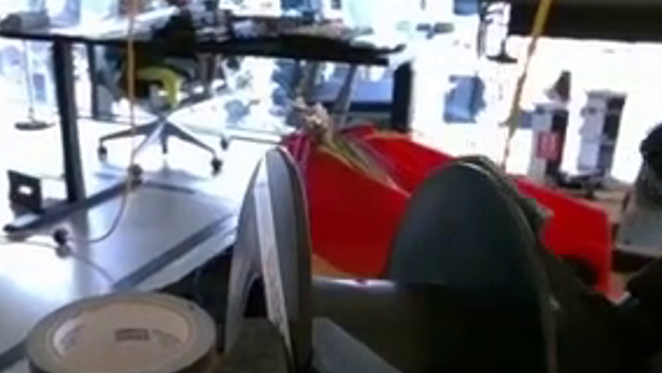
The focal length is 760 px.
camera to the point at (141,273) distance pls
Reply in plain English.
About 259cm from the camera.
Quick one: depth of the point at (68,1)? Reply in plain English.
Around 268cm.
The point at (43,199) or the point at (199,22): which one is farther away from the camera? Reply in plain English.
It would be the point at (43,199).
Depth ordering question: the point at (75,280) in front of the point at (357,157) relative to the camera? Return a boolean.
False
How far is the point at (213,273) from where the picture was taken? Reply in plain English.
Close to 62cm.
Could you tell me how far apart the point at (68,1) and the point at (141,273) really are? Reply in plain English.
They're about 103cm apart.
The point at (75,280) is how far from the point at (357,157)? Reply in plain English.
They're about 209cm apart.
